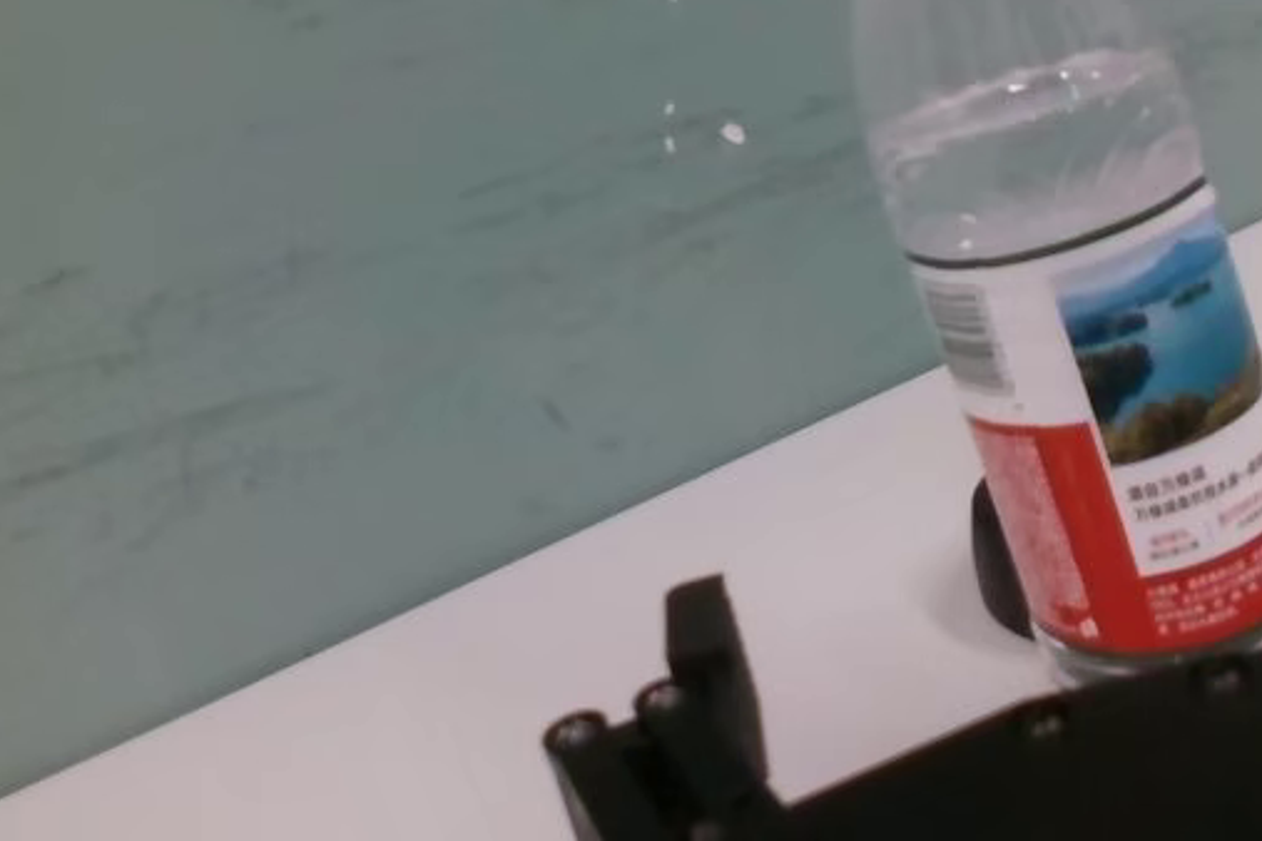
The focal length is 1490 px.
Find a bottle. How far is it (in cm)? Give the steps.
Location: (1056, 220)
Edges: (898, 238), (1202, 159)
Span in pixels = √((1202 - 898)² + (238 - 159)²) = 314 px
True span ≈ 6.1 cm
Distance from the camera = focal length · true span / span in pixels = 1490 · 6.1 / 314 = 28.9 cm
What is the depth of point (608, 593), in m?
0.524
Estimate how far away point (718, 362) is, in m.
0.599
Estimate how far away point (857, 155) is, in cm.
60.8
